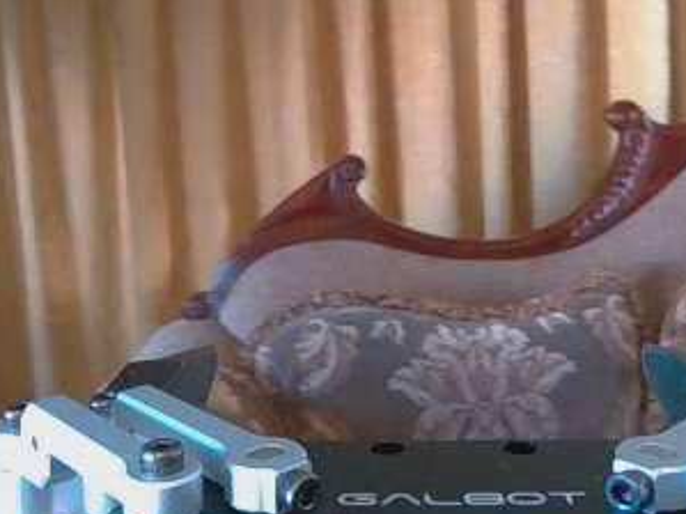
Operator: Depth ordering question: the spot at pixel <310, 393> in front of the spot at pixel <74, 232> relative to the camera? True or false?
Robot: true
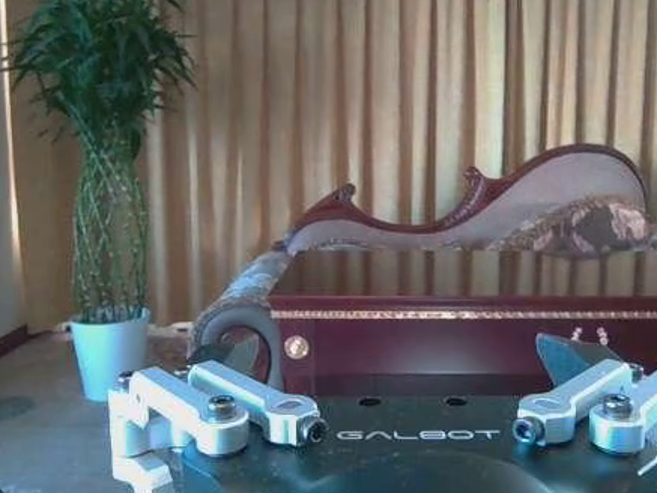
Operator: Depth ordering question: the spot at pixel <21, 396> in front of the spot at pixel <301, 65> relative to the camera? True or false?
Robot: true
